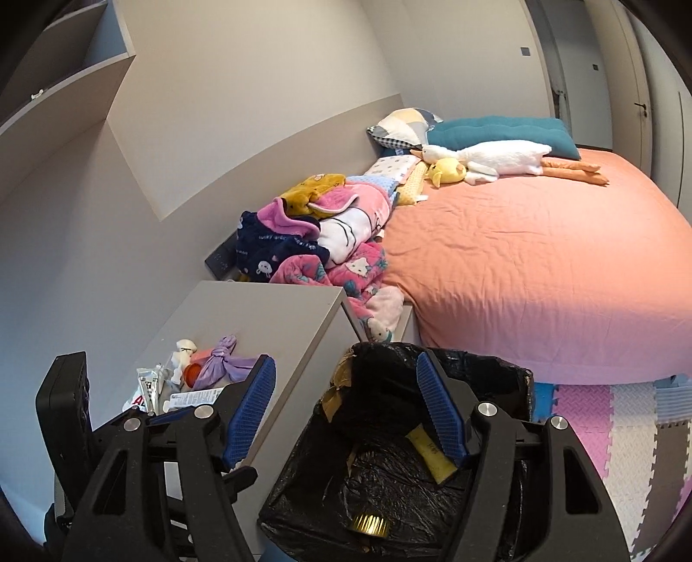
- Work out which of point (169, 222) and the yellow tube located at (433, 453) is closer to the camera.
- I'd say the yellow tube located at (433, 453).
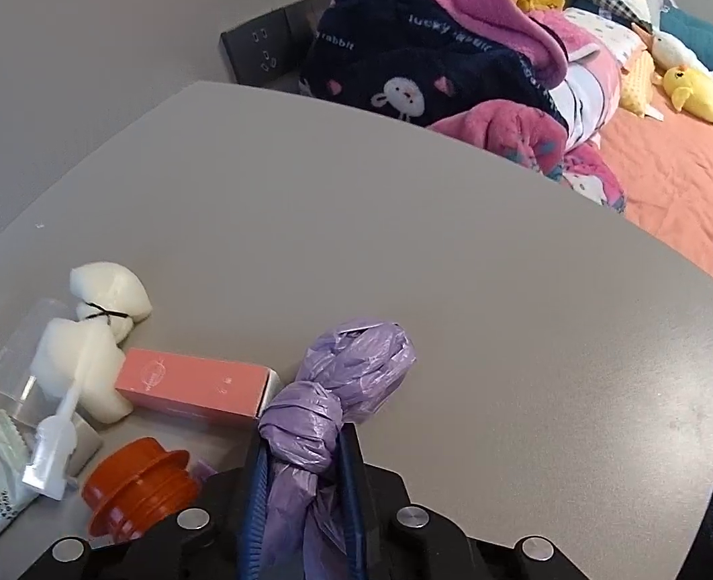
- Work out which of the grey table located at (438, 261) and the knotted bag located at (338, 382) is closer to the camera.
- I'd say the knotted bag.
